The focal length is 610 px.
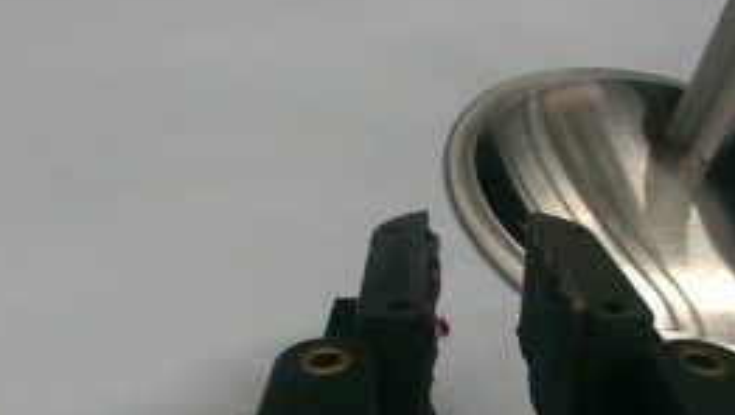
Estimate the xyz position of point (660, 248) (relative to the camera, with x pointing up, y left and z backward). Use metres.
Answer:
(-0.011, -0.083, -0.166)

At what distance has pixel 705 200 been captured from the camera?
180mm

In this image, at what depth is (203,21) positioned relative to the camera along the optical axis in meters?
0.257

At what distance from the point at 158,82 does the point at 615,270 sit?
7.20 inches

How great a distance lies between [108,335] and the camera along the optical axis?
14.2 centimetres

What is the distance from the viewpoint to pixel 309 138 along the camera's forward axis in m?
0.202

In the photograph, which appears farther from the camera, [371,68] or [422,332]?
[371,68]

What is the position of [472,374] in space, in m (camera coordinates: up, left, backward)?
(-0.039, -0.024, -0.138)

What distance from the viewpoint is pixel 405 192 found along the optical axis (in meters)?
0.185

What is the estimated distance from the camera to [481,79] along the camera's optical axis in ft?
0.778

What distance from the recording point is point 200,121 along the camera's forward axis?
20.5 cm

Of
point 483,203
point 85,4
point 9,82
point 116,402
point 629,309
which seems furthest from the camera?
point 85,4

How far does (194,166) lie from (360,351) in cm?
12.9

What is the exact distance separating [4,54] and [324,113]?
116 millimetres

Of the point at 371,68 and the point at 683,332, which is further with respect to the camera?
the point at 371,68

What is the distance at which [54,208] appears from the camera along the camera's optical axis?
0.566 ft

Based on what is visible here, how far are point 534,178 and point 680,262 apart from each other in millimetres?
50

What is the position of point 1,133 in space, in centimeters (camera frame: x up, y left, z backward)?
(2.2, 11.0, -19.6)

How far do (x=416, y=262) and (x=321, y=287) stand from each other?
0.228ft

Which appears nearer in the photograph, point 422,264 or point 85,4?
point 422,264

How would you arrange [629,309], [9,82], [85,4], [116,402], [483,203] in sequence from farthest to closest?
[85,4] > [9,82] > [483,203] > [116,402] > [629,309]

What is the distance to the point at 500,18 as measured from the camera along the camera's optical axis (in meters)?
0.279
